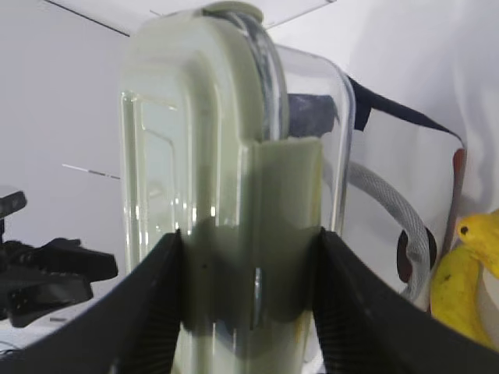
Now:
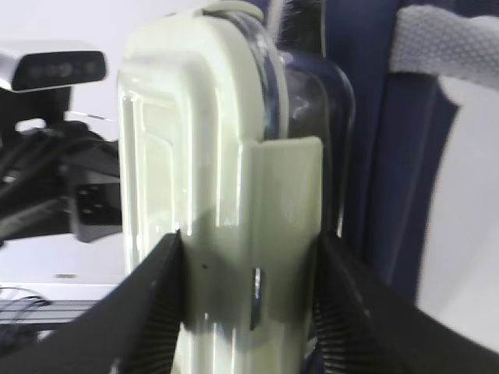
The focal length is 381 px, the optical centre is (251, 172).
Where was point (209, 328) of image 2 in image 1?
moved
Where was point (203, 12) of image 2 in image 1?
moved
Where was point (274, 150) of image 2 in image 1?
moved
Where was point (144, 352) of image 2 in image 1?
on the gripper
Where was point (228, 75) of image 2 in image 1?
moved
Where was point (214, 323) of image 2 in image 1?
moved
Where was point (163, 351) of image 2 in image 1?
on the gripper
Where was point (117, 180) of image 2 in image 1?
hidden
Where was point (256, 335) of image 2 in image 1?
moved
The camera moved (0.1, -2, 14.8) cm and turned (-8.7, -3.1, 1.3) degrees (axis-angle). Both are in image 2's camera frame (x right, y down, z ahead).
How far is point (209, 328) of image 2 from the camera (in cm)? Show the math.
In image 1: it moved, so can't triangulate
Estimated depth ≈ 10.7 cm
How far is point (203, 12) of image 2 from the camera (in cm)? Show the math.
In image 1: it moved, so can't triangulate
Estimated depth ≈ 10.4 cm
